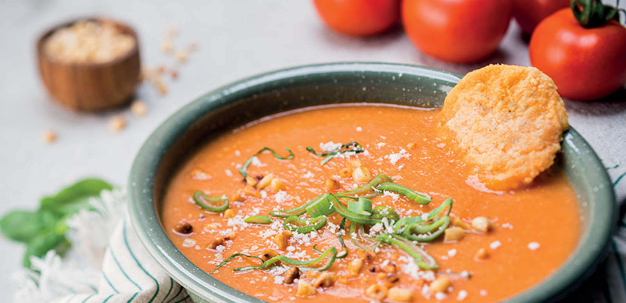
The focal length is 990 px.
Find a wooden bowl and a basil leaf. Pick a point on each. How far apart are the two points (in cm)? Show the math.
Wooden bowl: pixel (91, 75), depth: about 59.7 cm
Basil leaf: pixel (74, 196), depth: about 53.4 cm
Difference across the image: about 7.1 cm
Depth difference = 59.7 - 53.4 = 6.3 cm
Distance = sqrt(difference across the image^2 + depth difference^2) = sqrt(7.1^2 + 6.3^2) = 9.5 cm
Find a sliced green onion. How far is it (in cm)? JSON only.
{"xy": [295, 262], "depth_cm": 37.4}
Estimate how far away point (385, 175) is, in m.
0.40
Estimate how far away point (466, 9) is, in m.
0.48
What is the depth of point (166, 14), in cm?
69.4
